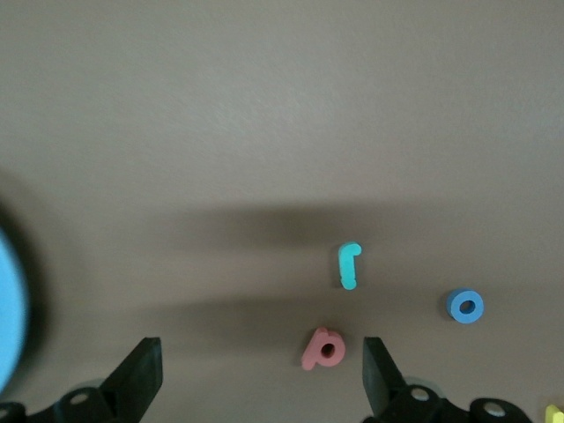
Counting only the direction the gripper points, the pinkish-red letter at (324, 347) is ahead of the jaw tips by 0.088 m.
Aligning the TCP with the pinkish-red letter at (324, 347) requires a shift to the right.
